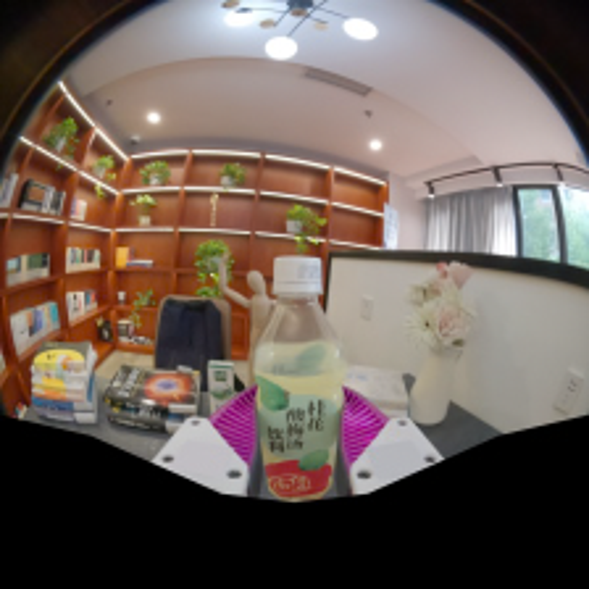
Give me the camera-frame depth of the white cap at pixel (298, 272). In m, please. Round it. Approx. 0.11m.
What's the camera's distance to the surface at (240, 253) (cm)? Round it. Approx. 237cm.
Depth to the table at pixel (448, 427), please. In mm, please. Approx. 387mm.
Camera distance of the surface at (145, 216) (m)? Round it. Approx. 1.98m.
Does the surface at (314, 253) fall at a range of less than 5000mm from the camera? Yep.
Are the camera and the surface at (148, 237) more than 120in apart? Nope.
